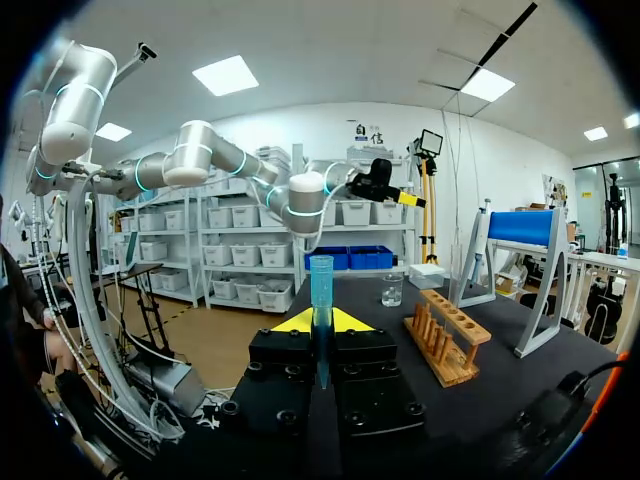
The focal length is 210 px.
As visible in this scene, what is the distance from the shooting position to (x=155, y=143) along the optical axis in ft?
8.744

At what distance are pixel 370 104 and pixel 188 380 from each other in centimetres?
327.3

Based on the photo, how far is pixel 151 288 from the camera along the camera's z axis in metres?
1.094

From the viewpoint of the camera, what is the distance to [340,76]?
6.216 ft

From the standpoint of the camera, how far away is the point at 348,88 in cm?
213.4

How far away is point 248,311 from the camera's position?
217.1 centimetres

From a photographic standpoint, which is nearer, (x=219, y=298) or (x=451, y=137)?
(x=219, y=298)

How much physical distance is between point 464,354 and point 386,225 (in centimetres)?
173.2

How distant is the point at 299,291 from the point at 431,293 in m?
0.470

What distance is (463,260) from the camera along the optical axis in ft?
8.109

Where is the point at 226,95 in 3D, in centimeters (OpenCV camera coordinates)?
(-124.4, -175.5, 205.3)

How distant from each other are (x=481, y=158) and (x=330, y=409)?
11.429 ft

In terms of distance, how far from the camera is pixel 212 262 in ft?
7.012

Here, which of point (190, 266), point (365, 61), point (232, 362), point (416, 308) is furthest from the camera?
point (190, 266)

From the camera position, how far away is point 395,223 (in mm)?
1939

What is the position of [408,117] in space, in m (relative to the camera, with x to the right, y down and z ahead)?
(1.154, -1.589, 2.416)

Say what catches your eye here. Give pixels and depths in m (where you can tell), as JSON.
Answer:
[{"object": "wooden rack", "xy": [444, 341], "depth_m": 0.257}, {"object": "beaker", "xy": [391, 290]}]

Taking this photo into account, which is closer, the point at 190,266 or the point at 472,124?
the point at 190,266
